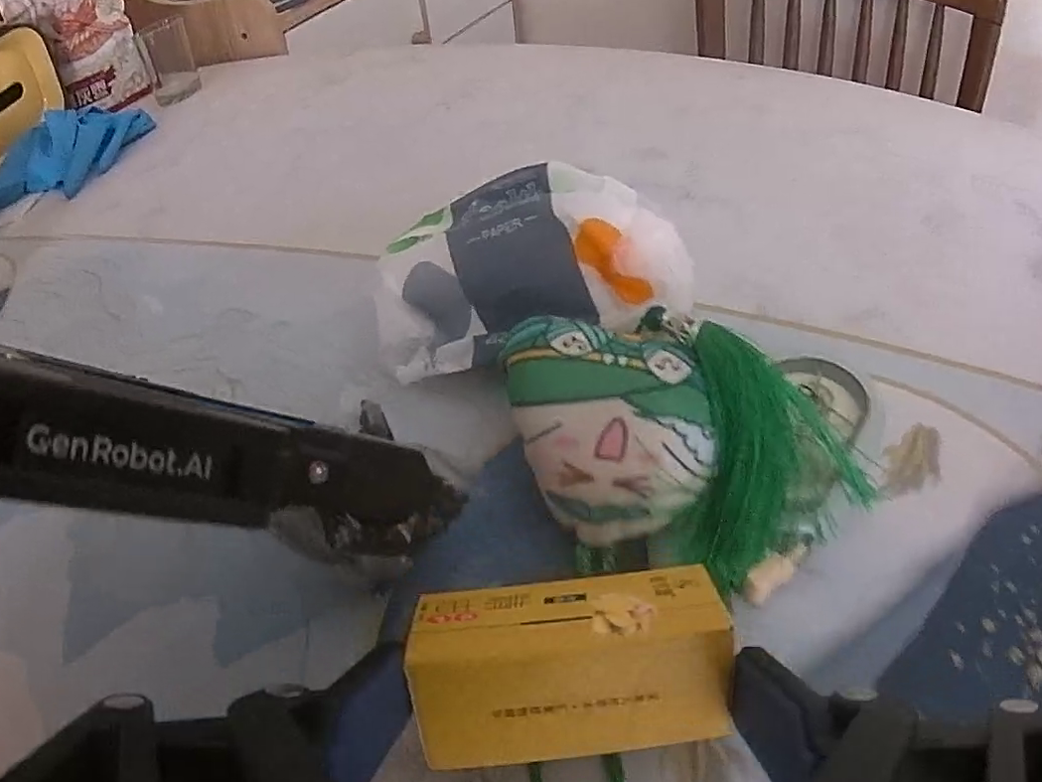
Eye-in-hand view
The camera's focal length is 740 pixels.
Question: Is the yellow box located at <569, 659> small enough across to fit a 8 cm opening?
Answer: Yes

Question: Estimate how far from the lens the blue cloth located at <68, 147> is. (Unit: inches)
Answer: Somewhere near 18.2 in.

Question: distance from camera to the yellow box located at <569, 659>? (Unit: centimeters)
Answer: Somewhere near 13.0 cm.

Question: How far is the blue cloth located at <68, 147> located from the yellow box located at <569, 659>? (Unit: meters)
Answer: Just about 0.626 m.

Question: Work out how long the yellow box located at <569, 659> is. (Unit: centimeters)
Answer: 6.0 cm.

